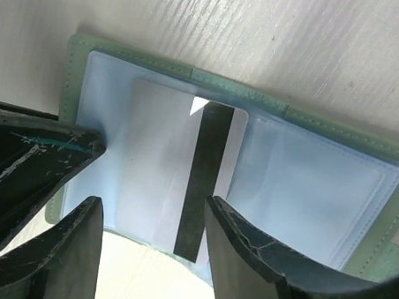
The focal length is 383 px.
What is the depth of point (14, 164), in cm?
15.6
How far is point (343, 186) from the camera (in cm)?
16.3
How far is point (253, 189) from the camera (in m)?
0.179
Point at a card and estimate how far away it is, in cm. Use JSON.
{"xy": [199, 168], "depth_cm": 18.3}
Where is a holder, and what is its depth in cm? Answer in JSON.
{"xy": [314, 179], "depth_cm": 16.7}
